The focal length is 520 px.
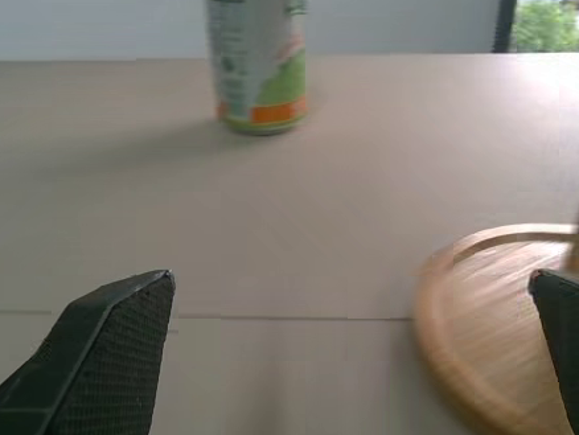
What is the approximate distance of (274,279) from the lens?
0.766 feet

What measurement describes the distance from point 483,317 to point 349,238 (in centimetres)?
8.7

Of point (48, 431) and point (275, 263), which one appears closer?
point (48, 431)

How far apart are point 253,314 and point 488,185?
169mm

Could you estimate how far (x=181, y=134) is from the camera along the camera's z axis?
403 millimetres

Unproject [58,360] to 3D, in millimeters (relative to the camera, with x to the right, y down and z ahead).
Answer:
(-29, 18, 64)

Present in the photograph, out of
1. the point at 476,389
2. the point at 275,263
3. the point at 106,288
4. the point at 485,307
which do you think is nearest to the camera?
the point at 106,288

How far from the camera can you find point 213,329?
20.6 cm

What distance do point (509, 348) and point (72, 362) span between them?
151 millimetres

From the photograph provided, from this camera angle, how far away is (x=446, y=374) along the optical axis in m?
0.169

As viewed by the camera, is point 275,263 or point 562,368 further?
point 275,263

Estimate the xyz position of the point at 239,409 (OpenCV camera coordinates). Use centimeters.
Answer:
(-1.6, 6.4, 17.1)

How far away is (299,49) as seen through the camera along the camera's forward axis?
1.195 feet

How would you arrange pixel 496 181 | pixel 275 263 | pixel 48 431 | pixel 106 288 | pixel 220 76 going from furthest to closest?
pixel 220 76 > pixel 496 181 > pixel 275 263 > pixel 106 288 > pixel 48 431

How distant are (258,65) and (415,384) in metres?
0.250

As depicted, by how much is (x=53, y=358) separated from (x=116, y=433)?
0.58 inches

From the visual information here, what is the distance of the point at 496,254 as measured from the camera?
8.92 inches

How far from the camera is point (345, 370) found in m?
0.184

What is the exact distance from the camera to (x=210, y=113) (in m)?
0.442

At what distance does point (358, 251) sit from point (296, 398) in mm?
94

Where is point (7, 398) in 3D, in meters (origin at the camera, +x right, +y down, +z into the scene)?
(-0.033, 0.021, 0.059)

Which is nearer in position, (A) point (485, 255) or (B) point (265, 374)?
(B) point (265, 374)

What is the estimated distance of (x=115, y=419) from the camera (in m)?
0.071
